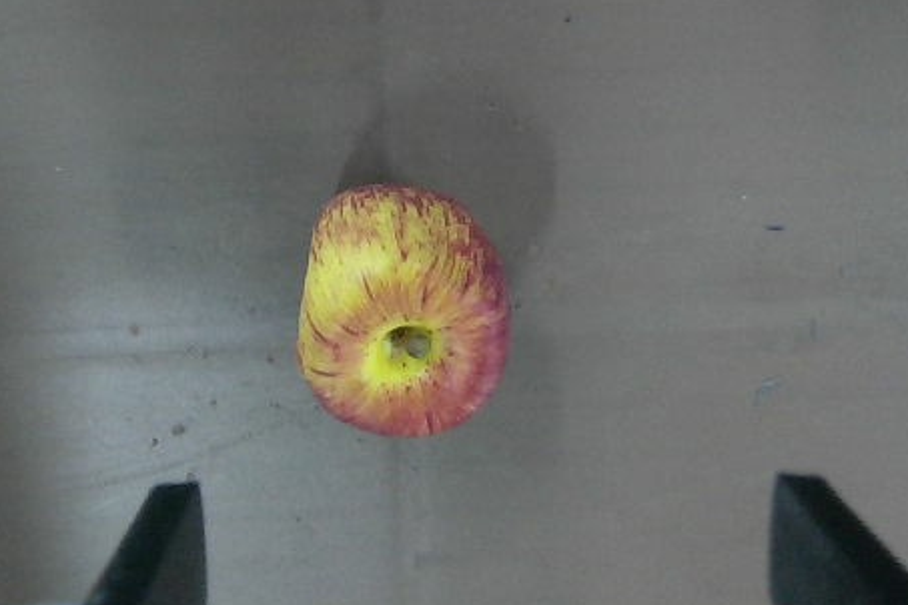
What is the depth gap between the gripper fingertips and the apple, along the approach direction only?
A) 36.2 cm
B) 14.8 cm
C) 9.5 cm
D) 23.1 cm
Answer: C
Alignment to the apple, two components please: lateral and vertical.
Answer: 1.5 cm to the left, 0.8 cm up
